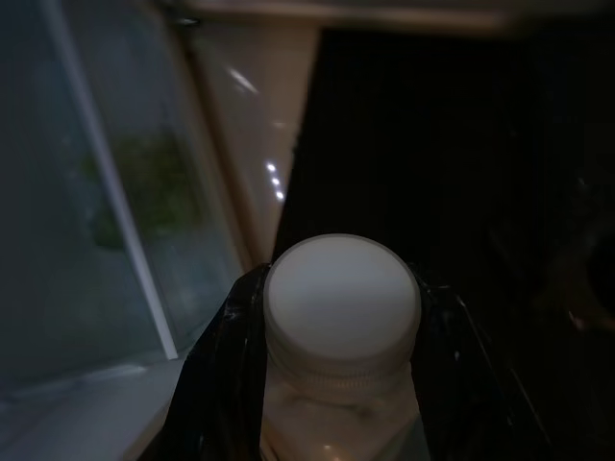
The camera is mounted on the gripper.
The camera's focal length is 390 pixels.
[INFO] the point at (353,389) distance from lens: 80mm
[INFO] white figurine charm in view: 0
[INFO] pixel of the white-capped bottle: (343,317)
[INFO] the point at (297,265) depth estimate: 91mm
